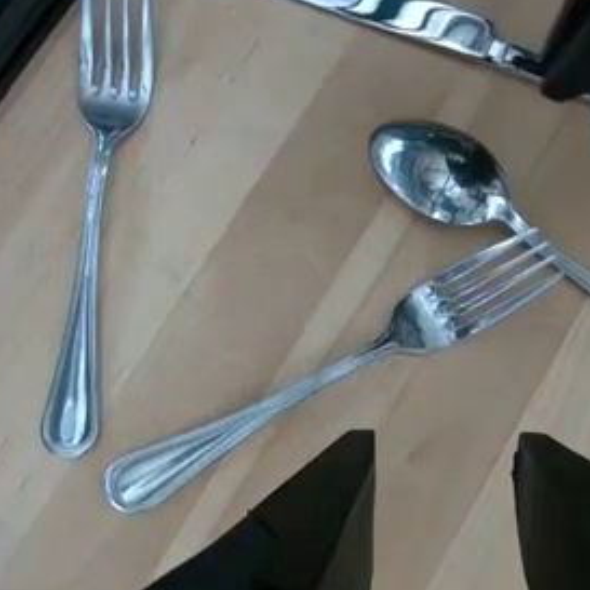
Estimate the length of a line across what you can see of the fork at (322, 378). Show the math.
True size ≈ 20.2 cm
Opposite edges: (108, 497), (552, 251)
Size in the image = sqrt((552 - 108)^2 + (497 - 251)^2) = 508 px
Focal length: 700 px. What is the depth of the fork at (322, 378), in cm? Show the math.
Depth = focal length * true size / size in the image = 700 * 20.2 / 508 = 27.8 cm
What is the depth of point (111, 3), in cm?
27.5
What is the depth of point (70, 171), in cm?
27.0
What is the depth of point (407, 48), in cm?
29.4
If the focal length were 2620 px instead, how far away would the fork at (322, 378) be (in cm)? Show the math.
Depth = focal length * true size / size in the image = 2620 * 20.2 / 508 = 104.2 cm
